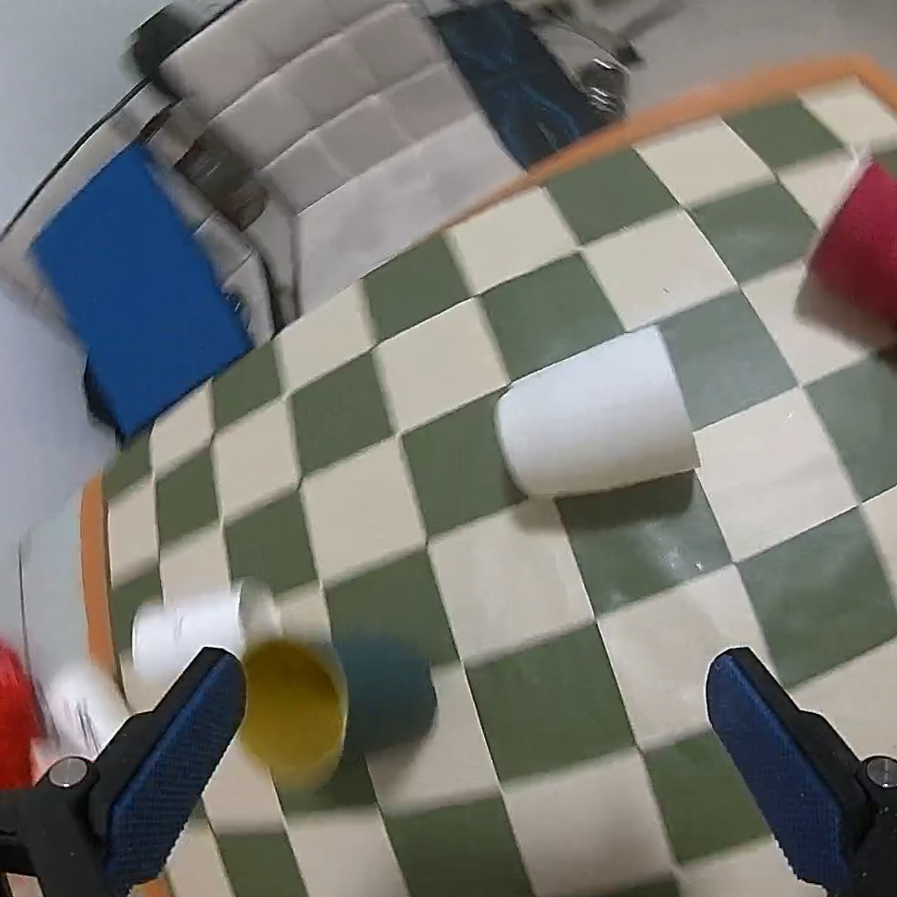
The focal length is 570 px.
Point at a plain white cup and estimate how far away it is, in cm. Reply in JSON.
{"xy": [599, 420], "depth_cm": 25.4}
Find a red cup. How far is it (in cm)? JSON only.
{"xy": [885, 250], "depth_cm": 21.4}
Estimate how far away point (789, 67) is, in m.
0.328
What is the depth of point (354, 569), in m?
0.341
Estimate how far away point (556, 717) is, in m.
0.276
